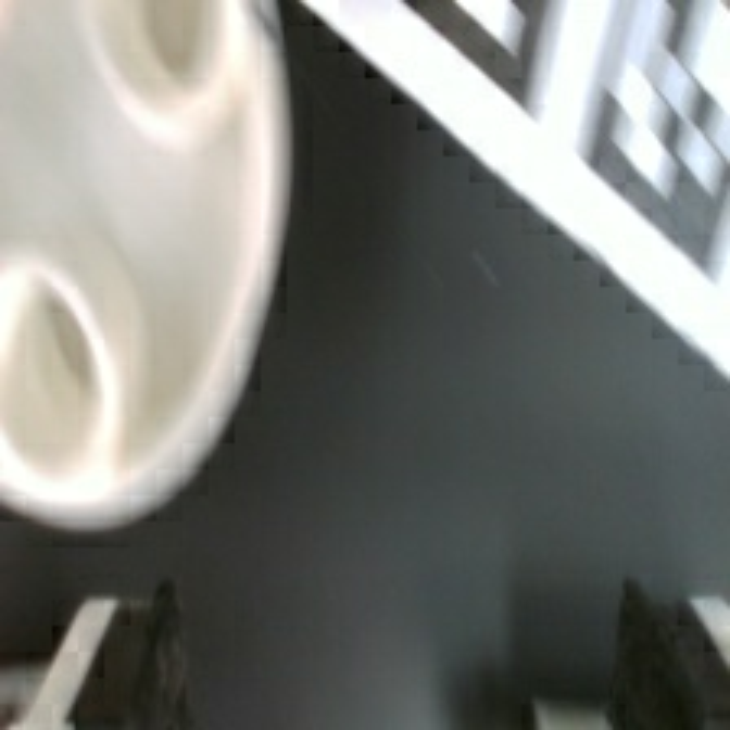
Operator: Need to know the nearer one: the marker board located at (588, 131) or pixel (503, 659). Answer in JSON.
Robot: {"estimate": "marker board located at (588, 131)"}
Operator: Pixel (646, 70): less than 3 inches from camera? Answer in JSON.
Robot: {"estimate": false}
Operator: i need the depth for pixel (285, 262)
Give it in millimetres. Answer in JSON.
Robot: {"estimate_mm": 145}
